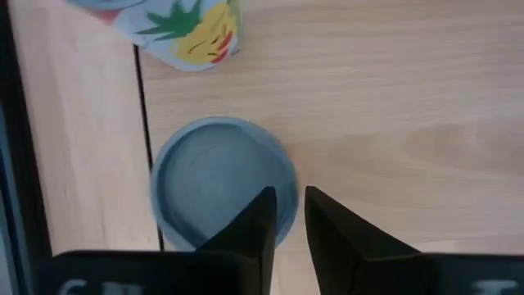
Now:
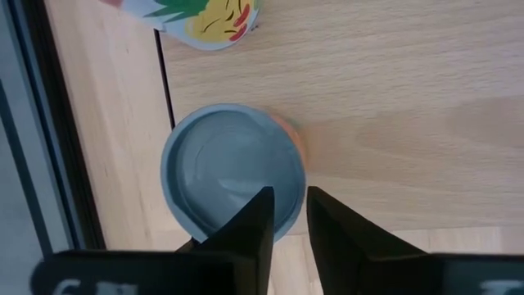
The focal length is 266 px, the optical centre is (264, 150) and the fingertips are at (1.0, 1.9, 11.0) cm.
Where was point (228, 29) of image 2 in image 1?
[211, 52]
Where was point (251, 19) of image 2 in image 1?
[233, 44]
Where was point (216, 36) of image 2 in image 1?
[199, 58]
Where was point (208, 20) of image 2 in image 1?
[194, 42]
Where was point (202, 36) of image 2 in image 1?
[186, 57]
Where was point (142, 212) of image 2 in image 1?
[103, 234]
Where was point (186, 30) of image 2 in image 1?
[171, 50]
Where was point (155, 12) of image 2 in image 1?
[145, 30]
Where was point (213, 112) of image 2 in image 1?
[206, 125]
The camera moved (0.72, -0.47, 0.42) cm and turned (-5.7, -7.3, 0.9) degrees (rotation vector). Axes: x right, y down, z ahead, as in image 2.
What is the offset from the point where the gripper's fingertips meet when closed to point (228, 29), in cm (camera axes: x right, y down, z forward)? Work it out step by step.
In image 1: (211, 52)
Lens distortion: small, but the parallax is too slight for a reliable depth
Depth: about 14.3 cm
Right of the camera = (x - centre x) * depth / focal length = (228 - 264) * 14.3 / 266 = -1.9 cm
Down from the camera = (y - centre y) * depth / focal length = (29 - 150) * 14.3 / 266 = -6.5 cm
From the fingertips = (right, down, depth) - fingertips = (-1.9, -6.5, 14.3) - (1.0, 1.9, 11.0) = (-2.9, -8.4, 3.3) cm
Between the fingers? no
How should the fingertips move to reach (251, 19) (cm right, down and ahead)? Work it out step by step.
In image 1: (233, 44)
Lens distortion: small
With the camera's turn undone = (233, 44) rotated by (5.7, 7.3, -0.9) degrees = (264, 13)
Disparity in x = 264 - 251 = 13 px
Pixels from centre = 264 - 264 = 0 px
Depth = (focal length * move right - pixels from centre * move ahead) / disparity = (266 * 0.72 - 0 * 0.42) / 13 = (191.52 - 0) / 13 = 191.52 / 13 = 14.7 cm
Right of the camera = (x - centre x) * depth / focal length = (251 - 264) * 14.7 / 266 = -0.7 cm
Down from the camera = (y - centre y) * depth / focal length = (19 - 150) * 14.7 / 266 = -7.2 cm
From the fingertips = (right, down, depth) - fingertips = (-0.7, -7.2, 14.7) - (1.0, 1.9, 11.0) = (-1.7, -9.1, 3.7) cm
Between the fingers? no
